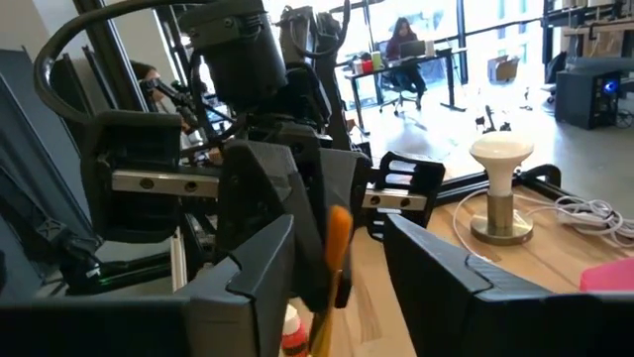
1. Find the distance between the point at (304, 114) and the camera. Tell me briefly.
I'd estimate 0.28 m.
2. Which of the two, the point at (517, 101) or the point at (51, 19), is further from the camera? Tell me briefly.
The point at (517, 101), I'd say.
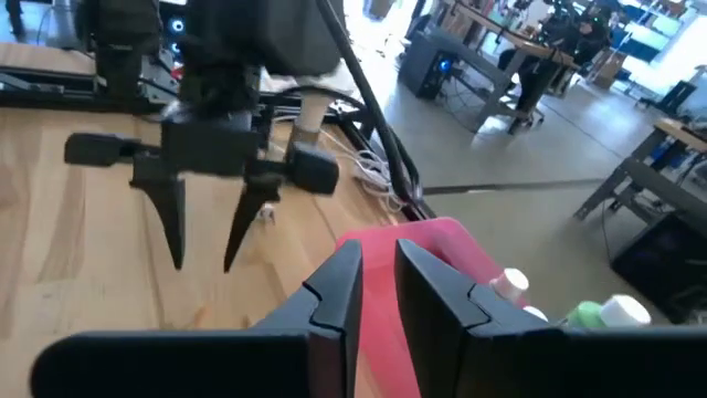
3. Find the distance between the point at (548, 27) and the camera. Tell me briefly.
I'd estimate 3.19 m.
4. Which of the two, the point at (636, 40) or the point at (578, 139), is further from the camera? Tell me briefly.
The point at (636, 40), I'd say.
